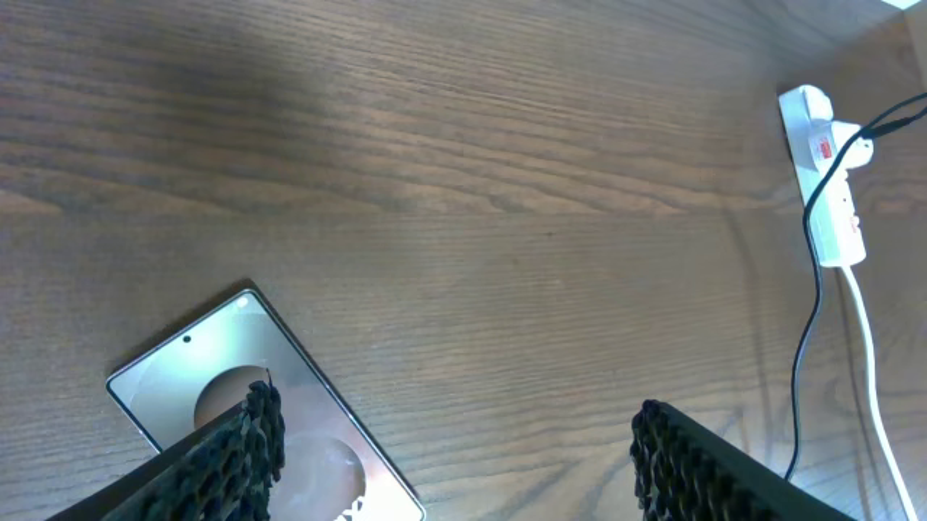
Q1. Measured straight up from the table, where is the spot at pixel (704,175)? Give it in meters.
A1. 0.000m

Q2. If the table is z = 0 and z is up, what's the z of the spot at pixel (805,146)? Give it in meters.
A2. 0.017m

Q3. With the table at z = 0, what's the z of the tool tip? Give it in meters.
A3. 0.190m

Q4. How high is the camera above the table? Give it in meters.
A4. 0.280m

